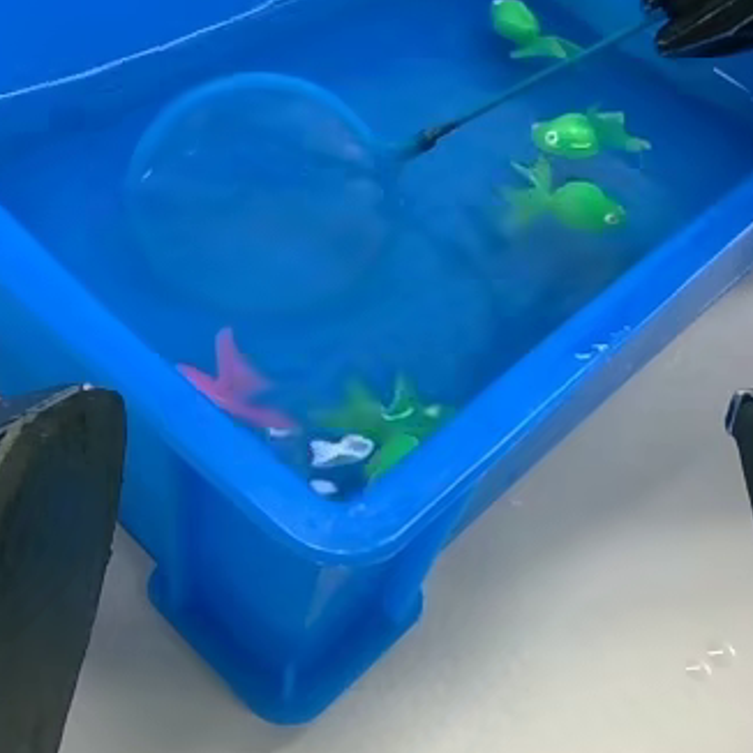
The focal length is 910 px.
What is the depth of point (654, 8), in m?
0.250
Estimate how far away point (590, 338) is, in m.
0.163
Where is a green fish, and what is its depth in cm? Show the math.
Position in the image: (578, 204)
Edges: (504, 191), (606, 195)
Span in pixels = √((606 − 504)² + (195 − 191)²) = 102 px
True span ≈ 3.1 cm
Distance from the camera = focal length × true span / span in pixels = 910 × 3.1 / 102 = 27.7 cm
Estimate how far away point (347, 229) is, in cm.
24.8
